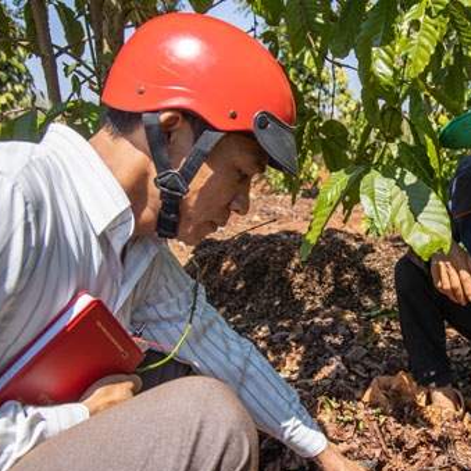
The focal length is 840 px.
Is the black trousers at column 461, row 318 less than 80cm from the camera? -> no
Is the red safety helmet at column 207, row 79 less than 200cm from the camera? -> yes
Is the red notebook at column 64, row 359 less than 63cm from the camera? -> no
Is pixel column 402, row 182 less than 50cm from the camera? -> no
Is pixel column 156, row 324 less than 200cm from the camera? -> yes
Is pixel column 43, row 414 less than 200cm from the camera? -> yes
